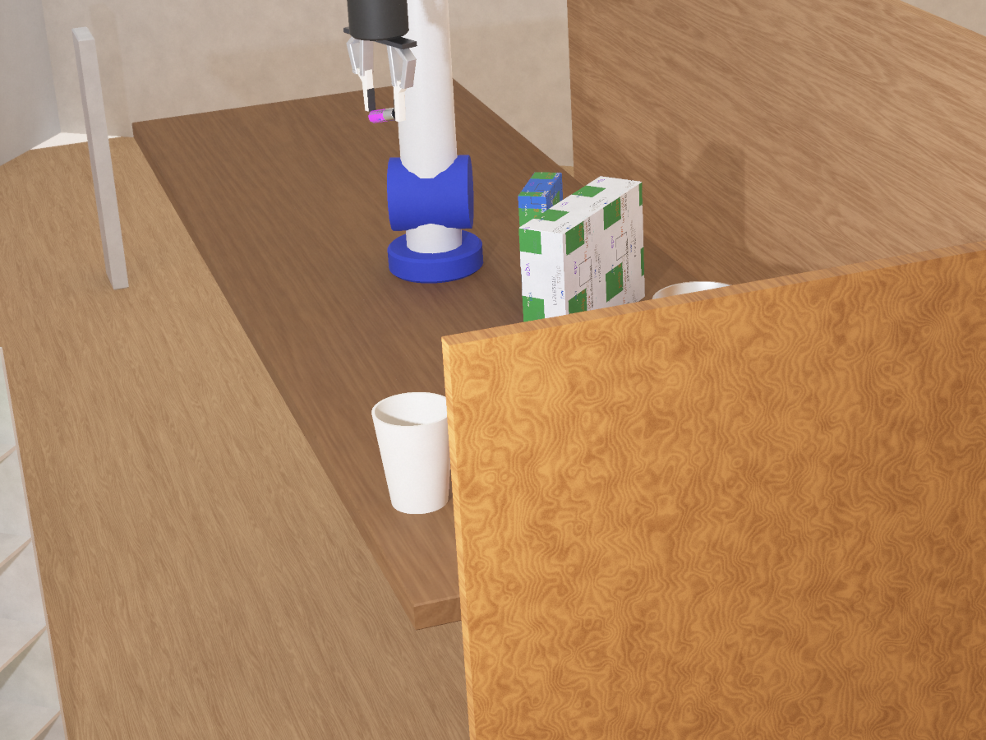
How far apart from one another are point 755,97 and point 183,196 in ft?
2.972

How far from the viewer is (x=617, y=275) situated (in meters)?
2.579

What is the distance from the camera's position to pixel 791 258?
2972 millimetres

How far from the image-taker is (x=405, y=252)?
2.764 m

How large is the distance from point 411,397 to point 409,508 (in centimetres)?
12.0

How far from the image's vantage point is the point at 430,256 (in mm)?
2747

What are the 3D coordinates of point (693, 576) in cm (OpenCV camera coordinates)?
(17.7, 18.2, 176.3)

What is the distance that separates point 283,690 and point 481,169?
3.240 ft

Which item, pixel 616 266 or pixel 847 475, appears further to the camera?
pixel 616 266

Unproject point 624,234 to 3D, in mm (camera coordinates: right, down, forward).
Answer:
(169, -174, 2575)

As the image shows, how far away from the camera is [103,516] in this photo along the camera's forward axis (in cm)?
411.9

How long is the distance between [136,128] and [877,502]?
2.045 metres

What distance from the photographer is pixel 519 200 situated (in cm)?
258.5

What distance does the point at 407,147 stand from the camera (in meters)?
2.709

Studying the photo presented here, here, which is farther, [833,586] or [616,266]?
[616,266]

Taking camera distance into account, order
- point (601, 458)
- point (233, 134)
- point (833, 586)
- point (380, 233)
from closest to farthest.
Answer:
point (601, 458)
point (833, 586)
point (380, 233)
point (233, 134)

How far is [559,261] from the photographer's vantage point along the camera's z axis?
244.6cm
